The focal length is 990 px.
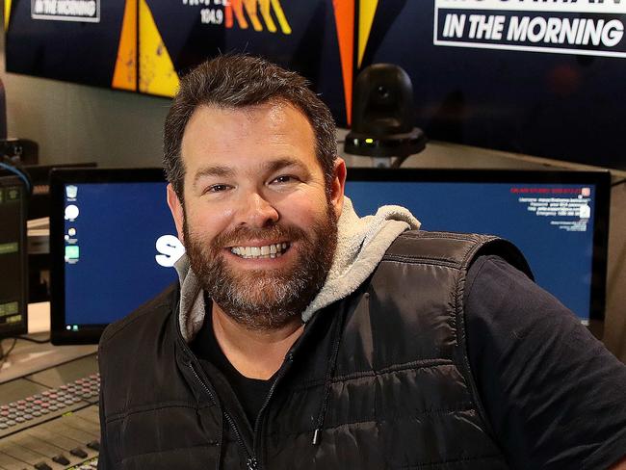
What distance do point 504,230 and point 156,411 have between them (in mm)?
1027

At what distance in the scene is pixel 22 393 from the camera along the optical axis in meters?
2.21

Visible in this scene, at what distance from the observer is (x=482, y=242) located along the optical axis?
1315mm

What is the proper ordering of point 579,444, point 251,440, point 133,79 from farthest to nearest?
1. point 133,79
2. point 251,440
3. point 579,444

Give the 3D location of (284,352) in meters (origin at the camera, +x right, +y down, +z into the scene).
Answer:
(-0.04, 0.17, 1.43)

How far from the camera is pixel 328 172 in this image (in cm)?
142

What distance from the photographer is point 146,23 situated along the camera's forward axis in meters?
4.20

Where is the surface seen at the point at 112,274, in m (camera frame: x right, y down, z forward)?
(-0.45, 0.09, 2.24)

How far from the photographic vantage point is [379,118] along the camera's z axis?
2.52 meters

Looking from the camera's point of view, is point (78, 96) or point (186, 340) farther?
point (78, 96)

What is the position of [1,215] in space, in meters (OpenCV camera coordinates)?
(-0.71, -0.05, 2.27)

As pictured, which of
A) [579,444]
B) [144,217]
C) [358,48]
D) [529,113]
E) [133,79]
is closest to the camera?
[579,444]

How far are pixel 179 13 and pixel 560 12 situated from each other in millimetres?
1931

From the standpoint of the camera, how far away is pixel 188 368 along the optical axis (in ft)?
4.71

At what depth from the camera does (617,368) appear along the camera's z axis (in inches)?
45.5

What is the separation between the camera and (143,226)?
7.33 feet

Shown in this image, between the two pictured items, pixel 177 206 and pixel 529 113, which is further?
pixel 529 113

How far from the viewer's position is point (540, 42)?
8.51ft

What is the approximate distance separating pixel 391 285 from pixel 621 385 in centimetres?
35

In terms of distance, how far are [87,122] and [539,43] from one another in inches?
111

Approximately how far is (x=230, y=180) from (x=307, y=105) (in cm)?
16

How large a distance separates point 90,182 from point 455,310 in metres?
1.17

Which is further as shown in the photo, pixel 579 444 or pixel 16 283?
pixel 16 283
